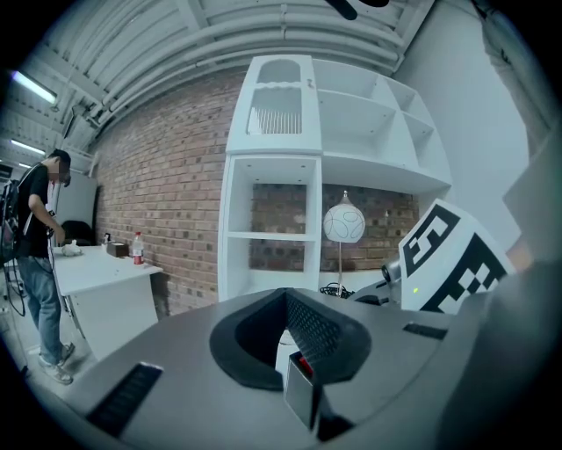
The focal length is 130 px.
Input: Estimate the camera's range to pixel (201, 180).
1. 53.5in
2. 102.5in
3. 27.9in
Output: 3
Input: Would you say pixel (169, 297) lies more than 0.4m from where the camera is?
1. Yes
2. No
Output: 1
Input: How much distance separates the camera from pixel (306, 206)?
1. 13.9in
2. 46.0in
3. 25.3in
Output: 3
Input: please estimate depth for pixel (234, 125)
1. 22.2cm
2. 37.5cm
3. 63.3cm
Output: 2
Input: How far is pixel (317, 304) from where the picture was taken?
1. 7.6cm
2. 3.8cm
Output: 1
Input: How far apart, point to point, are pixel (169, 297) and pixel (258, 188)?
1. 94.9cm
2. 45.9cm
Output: 1
